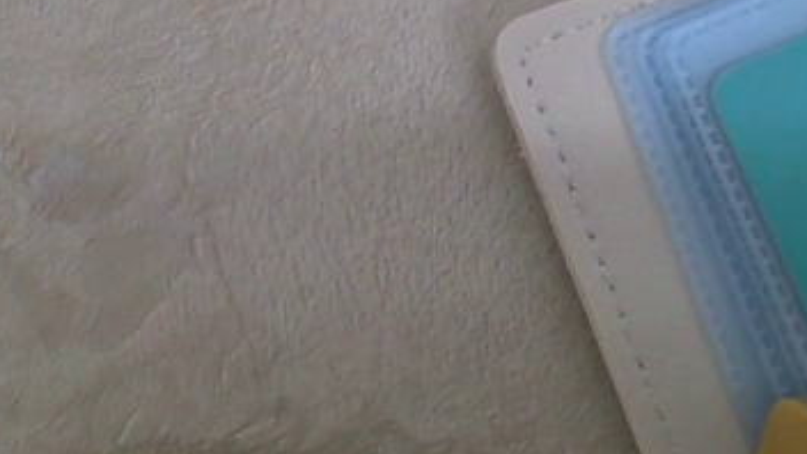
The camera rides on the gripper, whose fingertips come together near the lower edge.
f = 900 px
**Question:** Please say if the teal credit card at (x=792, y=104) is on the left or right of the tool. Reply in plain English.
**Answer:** Aligning the TCP with the teal credit card at (x=792, y=104) requires a shift to the right.

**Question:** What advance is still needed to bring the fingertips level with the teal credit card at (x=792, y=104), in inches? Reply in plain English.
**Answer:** The axial distance from the jaws to the teal credit card at (x=792, y=104) is 0.5 inches.

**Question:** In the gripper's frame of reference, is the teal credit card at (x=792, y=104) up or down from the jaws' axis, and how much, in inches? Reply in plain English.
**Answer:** In gripper coordinates, the vertical correction needed to align with the teal credit card at (x=792, y=104) is 1.3 inches up.

